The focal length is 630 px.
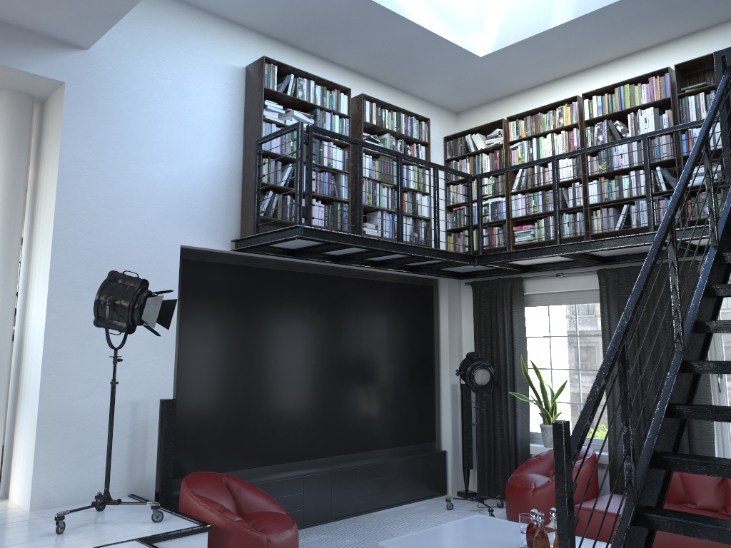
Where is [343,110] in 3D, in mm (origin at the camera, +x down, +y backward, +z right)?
(-1364, -6232, -215)

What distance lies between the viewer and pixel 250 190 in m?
5.49

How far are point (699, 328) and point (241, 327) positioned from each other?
149 inches

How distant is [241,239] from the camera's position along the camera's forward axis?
535cm

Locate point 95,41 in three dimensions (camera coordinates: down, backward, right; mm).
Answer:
(-1531, -4678, -1998)

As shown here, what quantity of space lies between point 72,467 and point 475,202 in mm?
4807

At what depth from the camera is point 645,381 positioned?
581 centimetres

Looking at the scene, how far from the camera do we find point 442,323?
740 cm

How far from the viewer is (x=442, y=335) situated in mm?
7389

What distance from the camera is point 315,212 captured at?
19.0 feet

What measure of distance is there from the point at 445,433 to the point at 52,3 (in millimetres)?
5642

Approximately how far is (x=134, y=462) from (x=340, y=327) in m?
2.35

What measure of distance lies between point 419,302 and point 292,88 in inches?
111

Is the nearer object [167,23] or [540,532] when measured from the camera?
[540,532]

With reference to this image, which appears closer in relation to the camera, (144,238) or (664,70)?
(144,238)

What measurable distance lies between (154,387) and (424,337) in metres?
3.28

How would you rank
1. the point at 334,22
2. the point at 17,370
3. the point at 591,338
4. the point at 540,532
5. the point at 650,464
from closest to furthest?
the point at 650,464 < the point at 540,532 < the point at 17,370 < the point at 334,22 < the point at 591,338

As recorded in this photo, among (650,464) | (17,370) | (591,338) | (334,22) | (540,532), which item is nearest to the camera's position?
(650,464)

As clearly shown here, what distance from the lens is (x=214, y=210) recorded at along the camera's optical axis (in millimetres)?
5390

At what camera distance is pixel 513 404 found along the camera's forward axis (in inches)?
265

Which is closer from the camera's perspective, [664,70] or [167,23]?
[167,23]

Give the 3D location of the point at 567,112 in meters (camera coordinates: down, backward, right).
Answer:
(-1.40, -6.49, 2.08)

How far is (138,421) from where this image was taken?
15.5 ft
